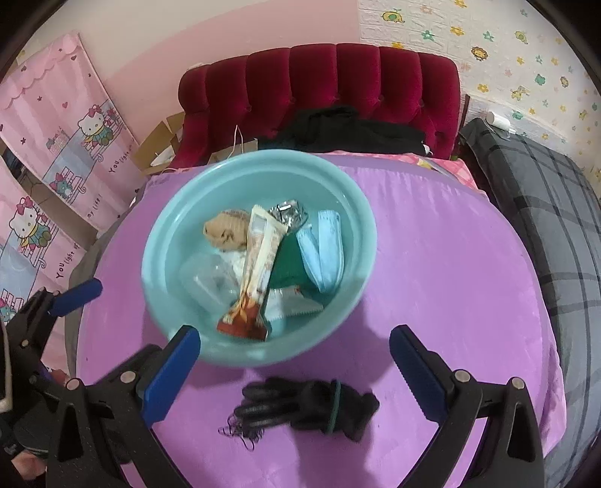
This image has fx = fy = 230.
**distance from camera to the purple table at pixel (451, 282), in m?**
0.258 m.

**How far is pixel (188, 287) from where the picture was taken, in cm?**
22.3 cm.

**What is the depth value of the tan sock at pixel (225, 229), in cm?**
25.5 cm.

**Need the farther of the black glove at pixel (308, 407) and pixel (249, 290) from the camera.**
Pixel (249, 290).

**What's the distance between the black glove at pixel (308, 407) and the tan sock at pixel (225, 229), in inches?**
8.3 in.

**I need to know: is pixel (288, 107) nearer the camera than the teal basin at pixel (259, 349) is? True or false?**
False.

